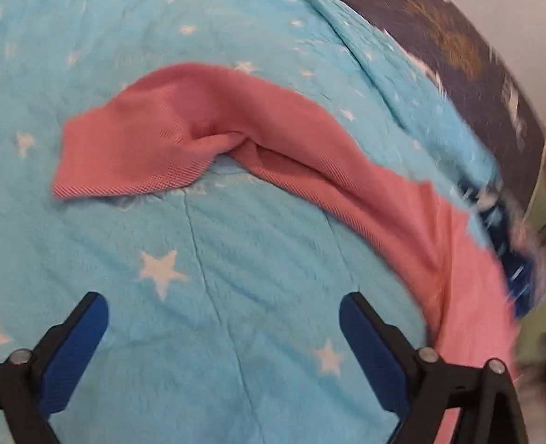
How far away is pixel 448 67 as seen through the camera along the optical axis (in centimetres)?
66.9

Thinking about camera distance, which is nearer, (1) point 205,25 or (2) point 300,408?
(2) point 300,408

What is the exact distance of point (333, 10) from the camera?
51.1cm

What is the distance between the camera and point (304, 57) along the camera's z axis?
1.013 ft

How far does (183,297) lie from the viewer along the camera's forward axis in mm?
148

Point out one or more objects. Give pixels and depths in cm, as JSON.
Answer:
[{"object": "pink garment", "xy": [160, 145], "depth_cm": 16.8}, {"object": "blanket", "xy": [1, 210], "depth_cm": 12.5}]

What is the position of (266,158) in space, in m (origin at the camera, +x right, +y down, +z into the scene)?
(-0.004, -0.044, 0.199)

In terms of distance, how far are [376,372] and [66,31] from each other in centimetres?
39.5

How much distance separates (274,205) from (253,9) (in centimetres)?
40.2

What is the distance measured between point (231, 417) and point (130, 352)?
6.5 centimetres

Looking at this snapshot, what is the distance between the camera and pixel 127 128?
0.170m

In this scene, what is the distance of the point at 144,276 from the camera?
146 millimetres

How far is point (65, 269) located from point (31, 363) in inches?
3.89

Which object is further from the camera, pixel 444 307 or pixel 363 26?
pixel 363 26

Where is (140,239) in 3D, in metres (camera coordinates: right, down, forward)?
(-0.077, 0.010, 0.155)

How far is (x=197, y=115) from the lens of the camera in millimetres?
187

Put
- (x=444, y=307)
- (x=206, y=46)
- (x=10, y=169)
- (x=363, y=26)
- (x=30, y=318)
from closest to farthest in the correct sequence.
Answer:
(x=30, y=318) < (x=10, y=169) < (x=444, y=307) < (x=206, y=46) < (x=363, y=26)

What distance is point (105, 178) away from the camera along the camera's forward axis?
0.510 ft
